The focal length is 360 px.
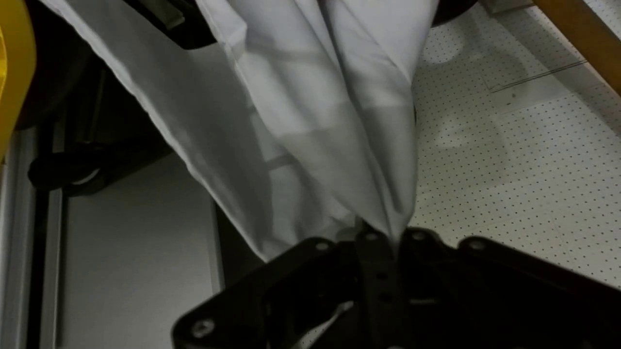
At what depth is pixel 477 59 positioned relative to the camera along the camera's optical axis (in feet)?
4.251

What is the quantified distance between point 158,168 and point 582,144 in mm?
1252

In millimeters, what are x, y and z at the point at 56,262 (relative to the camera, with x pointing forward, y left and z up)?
(840, 604, -205)

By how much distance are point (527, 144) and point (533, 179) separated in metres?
0.120

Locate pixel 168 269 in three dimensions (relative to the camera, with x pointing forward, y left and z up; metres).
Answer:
(0.780, 0.317, -0.205)

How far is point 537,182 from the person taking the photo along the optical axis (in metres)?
1.126

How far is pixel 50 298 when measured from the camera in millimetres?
813

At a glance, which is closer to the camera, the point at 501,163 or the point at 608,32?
the point at 608,32

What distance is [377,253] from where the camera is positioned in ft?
0.382

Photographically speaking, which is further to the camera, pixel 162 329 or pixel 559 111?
pixel 559 111

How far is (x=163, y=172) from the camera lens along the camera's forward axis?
0.854 meters

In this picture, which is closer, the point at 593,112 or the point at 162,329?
the point at 162,329

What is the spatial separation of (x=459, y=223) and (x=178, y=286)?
0.856m

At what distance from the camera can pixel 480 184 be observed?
1.164m

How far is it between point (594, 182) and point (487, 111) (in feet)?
1.247

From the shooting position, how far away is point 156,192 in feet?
2.763

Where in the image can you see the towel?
(315, 92)

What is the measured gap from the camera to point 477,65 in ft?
4.230
